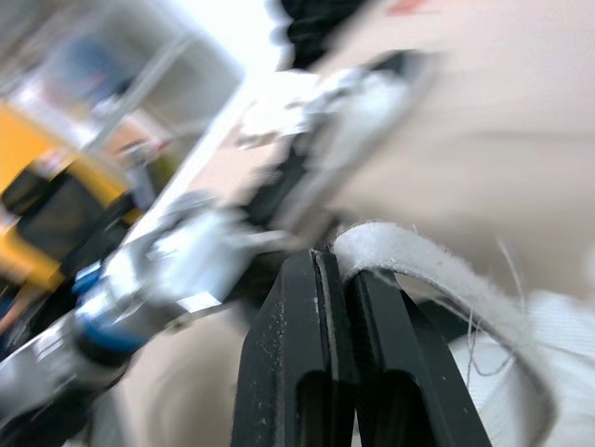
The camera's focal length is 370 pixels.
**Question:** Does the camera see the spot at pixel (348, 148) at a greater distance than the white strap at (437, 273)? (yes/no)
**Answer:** Yes.

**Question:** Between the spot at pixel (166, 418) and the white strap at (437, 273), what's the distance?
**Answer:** 312 millimeters.

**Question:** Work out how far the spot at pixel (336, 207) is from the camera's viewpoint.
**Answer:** 311 millimeters.

